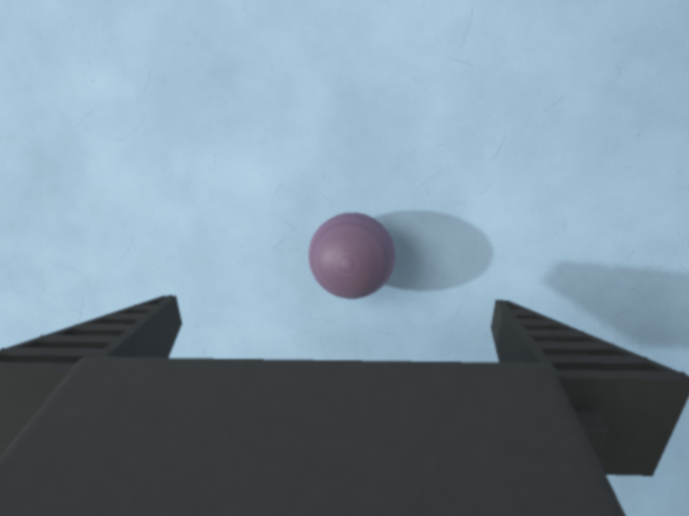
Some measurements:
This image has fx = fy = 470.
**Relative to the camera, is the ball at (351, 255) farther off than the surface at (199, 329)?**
No.

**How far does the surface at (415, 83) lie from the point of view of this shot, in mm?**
215

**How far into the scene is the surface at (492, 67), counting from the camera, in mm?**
209

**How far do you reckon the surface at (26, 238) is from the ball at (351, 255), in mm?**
183

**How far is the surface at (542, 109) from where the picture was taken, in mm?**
210

